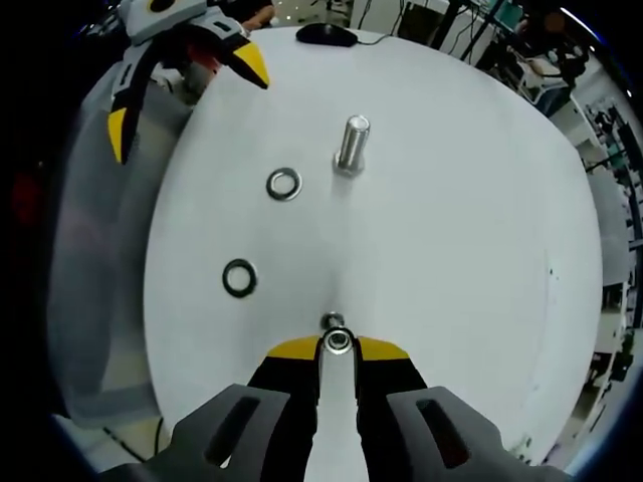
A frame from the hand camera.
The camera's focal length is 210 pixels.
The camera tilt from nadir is 10°.
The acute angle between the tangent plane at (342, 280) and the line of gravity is 90°.
